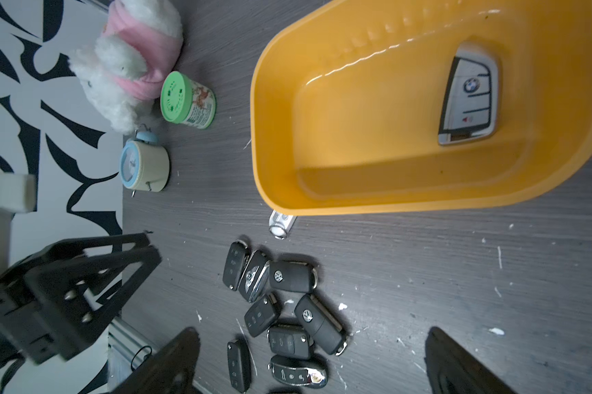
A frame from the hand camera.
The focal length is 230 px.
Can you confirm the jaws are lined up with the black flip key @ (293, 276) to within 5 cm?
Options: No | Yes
No
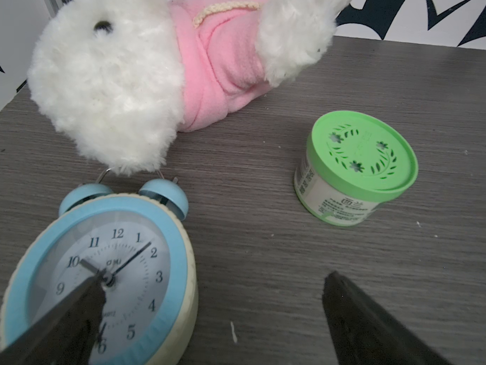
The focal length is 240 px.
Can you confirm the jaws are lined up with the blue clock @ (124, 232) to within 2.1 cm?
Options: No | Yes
No
